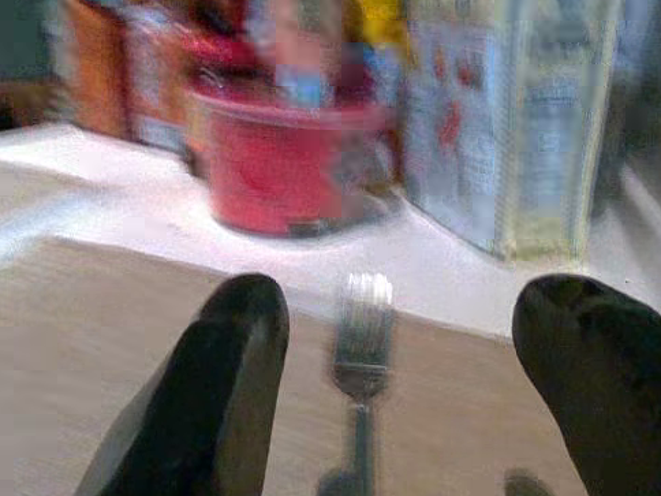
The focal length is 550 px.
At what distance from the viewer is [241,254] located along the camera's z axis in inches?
13.14

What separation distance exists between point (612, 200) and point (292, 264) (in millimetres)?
315

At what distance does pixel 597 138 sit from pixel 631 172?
174 millimetres

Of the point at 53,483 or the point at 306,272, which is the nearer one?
the point at 53,483

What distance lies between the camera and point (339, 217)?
14.59 inches

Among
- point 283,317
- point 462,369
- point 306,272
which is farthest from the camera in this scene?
point 306,272

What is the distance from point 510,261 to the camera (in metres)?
0.360

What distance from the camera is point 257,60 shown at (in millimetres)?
451

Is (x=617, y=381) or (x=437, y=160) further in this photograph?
(x=437, y=160)

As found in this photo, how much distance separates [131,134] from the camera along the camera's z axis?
1.795 ft

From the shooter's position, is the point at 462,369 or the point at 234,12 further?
the point at 234,12

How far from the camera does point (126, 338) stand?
238 mm

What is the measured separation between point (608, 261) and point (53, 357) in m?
0.337

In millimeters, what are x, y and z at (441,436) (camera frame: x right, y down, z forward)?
(40, 68, 196)

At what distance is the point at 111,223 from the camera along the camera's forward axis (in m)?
0.359

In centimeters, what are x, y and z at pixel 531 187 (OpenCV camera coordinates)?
(13.0, -3.9, 34.9)

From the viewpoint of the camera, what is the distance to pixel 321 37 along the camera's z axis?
14.21 inches

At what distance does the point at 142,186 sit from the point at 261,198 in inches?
5.31

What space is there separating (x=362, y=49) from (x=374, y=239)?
161 millimetres

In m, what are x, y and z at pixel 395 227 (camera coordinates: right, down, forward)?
(0.048, -0.015, 0.405)

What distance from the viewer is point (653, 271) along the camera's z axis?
0.336 meters

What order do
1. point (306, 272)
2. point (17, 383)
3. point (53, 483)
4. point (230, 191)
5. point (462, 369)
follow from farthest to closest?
point (230, 191), point (306, 272), point (462, 369), point (17, 383), point (53, 483)

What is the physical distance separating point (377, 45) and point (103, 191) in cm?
23.8
